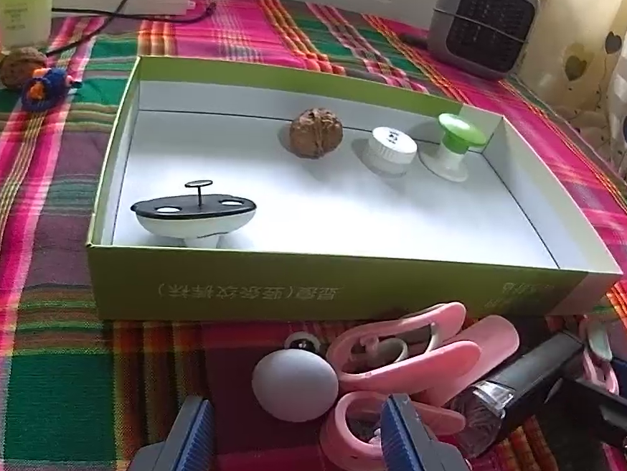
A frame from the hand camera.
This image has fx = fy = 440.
What's the distance to the walnut located at (318,131) from the camera position?
=> 8.4 inches.
How much is the width of the walnut located at (318,131)?
=> 1.2 inches.
Estimate the camera's range to the green bottle.
=> 9.5 inches.
